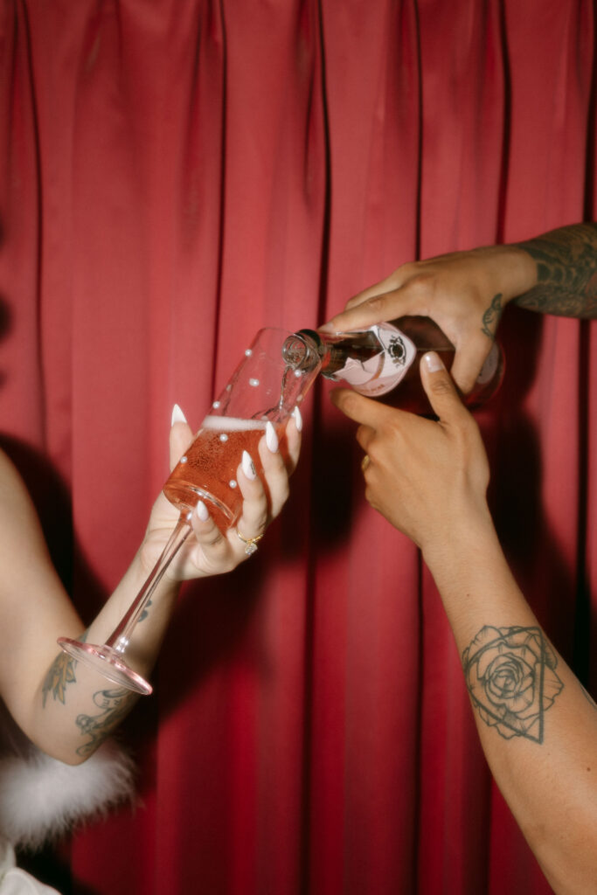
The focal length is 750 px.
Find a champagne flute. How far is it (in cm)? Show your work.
Location: (214, 473)
Opposite edges: (99, 671), (295, 336)
Apparent span = √((295 - 99)² + (671 - 336)²) = 388 px
Physical span ≈ 21.9 cm
Depth = focal length · physical span / apparent span = 750 · 21.9 / 388 = 42.3 cm
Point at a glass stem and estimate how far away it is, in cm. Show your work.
Location: (150, 585)
Opposite edges: (114, 648), (190, 515)
Apparent span = √((190 - 114)² + (648 - 515)²) = 153 px
Physical span ≈ 8.6 cm
Depth = focal length · physical span / apparent span = 750 · 8.6 / 153 = 42.2 cm
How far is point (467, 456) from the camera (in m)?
0.45
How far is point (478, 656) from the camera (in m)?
0.42
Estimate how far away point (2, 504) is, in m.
0.53
